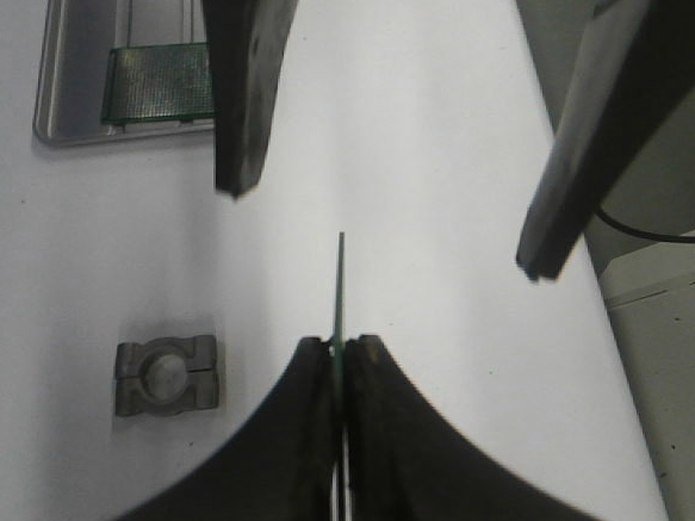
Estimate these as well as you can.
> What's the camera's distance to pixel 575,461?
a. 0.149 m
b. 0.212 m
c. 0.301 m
c
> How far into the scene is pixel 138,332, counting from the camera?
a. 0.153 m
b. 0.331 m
b
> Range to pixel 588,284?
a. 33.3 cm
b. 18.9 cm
a
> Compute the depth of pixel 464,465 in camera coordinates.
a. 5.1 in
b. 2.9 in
b
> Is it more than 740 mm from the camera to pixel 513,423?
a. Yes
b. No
b
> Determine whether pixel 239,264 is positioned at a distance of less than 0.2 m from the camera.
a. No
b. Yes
a
